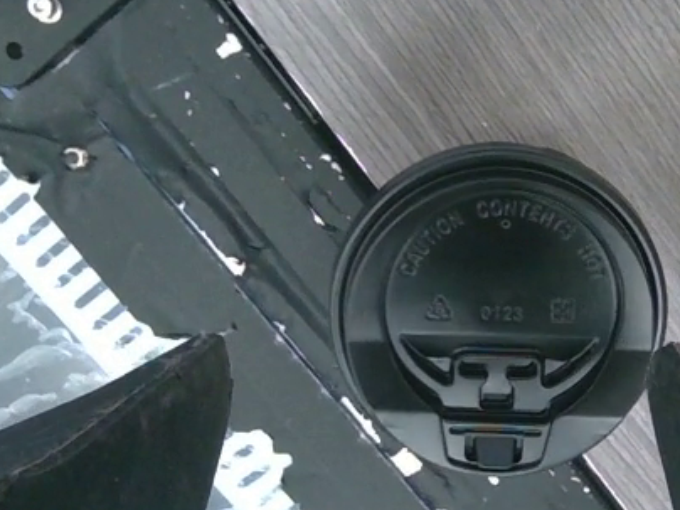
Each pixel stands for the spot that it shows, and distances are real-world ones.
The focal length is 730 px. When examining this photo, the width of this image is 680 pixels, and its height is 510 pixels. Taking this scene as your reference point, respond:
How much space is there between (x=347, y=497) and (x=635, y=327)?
17.5 cm

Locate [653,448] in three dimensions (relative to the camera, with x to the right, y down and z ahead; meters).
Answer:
(0.131, 0.081, 0.287)

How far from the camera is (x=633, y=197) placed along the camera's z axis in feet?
0.868

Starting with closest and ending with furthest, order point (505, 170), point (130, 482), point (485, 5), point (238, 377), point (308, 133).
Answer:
point (130, 482) → point (505, 170) → point (485, 5) → point (308, 133) → point (238, 377)

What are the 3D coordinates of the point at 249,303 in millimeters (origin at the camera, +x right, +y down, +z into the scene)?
(-34, 19, 296)

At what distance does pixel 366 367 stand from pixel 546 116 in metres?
0.131

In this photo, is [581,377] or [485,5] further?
[485,5]

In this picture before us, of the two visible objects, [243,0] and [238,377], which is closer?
[243,0]

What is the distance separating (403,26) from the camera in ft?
0.867

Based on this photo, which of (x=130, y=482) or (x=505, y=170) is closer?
(x=130, y=482)

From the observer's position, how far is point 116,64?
0.282m

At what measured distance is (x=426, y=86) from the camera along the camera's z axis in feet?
0.879

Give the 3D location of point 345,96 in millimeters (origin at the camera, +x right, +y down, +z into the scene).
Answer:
(3, -59, 274)

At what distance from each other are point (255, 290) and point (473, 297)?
13.3 cm

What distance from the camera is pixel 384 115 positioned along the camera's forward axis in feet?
0.895

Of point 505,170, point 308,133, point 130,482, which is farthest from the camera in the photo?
point 308,133

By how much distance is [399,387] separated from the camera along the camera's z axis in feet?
0.608

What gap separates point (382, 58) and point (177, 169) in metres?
0.088

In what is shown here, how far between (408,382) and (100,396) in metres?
0.089

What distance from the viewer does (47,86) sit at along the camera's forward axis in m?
0.286

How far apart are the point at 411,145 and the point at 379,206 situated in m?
0.096

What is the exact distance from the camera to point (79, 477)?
0.310ft

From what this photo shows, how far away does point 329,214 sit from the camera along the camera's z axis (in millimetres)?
285
